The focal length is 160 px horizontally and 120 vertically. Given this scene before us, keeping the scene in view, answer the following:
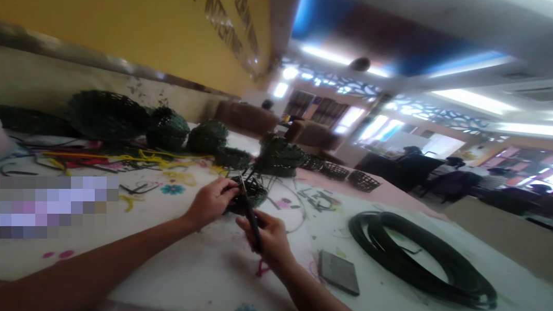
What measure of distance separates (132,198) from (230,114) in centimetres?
162.9

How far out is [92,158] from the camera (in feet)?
1.363

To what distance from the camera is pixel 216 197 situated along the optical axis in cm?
26.7

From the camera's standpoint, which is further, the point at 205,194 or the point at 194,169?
the point at 194,169

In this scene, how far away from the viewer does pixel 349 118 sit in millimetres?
6529

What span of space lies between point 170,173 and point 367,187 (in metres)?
0.963

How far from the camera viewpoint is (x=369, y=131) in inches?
267.50

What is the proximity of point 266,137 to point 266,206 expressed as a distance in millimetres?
343

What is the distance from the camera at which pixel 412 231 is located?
1.975 feet

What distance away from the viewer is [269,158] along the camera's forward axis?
654 millimetres

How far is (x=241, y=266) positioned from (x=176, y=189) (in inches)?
11.89

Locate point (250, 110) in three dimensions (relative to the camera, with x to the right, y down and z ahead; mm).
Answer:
(-289, -616, 1735)

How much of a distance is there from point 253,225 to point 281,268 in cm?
8.7

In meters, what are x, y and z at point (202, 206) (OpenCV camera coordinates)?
(-0.123, 0.112, 0.244)

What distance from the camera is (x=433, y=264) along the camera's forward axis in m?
0.506

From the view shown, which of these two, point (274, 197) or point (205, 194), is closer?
point (205, 194)

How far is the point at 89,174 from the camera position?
0.353 m

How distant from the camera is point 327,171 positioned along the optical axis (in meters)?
1.025

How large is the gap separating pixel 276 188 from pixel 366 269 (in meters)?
0.376

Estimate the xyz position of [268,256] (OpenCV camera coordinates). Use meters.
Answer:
(-0.013, 0.202, 0.225)
